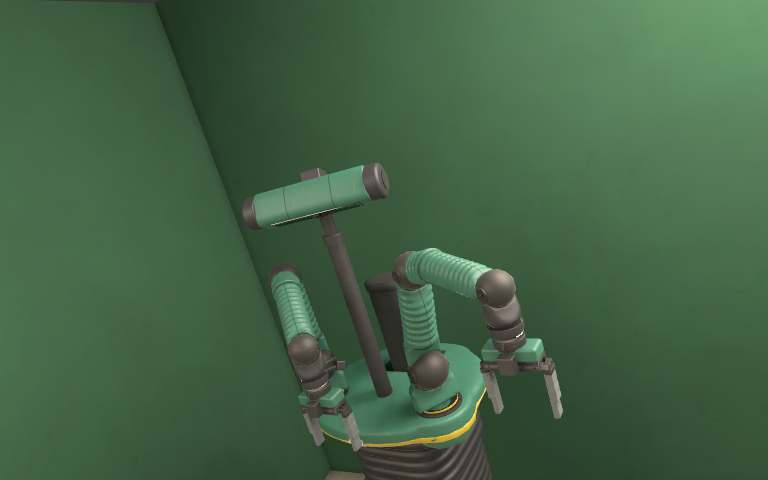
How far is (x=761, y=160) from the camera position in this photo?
5.482 feet

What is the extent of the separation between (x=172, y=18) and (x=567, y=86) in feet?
5.833

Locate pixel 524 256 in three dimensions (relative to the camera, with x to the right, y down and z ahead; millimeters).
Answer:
(554, 65, 2120)

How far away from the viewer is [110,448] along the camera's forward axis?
2007mm

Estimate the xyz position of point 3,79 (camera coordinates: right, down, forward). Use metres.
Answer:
(-1.321, -0.557, 1.865)

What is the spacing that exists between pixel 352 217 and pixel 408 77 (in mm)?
668

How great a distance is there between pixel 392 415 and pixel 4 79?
5.720ft

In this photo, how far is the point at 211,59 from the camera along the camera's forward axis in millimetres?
2441

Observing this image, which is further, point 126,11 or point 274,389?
point 274,389

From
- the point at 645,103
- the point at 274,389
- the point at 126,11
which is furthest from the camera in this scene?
the point at 274,389

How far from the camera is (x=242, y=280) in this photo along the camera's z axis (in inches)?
106.32

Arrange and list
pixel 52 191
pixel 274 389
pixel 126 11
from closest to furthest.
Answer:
pixel 52 191 → pixel 126 11 → pixel 274 389

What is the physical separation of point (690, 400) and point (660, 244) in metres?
0.639

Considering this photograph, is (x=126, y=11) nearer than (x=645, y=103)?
No

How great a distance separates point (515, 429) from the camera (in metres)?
2.428

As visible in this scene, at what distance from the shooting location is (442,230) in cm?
223.7

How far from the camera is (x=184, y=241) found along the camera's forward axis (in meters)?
2.428

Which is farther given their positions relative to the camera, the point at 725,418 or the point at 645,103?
the point at 725,418

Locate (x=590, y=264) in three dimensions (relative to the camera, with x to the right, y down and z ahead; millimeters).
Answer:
(775, 92, 2017)

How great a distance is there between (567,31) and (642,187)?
58.6 cm

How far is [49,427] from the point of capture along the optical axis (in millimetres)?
1837

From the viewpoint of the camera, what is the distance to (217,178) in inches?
104.40

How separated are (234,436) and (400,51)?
6.132 feet
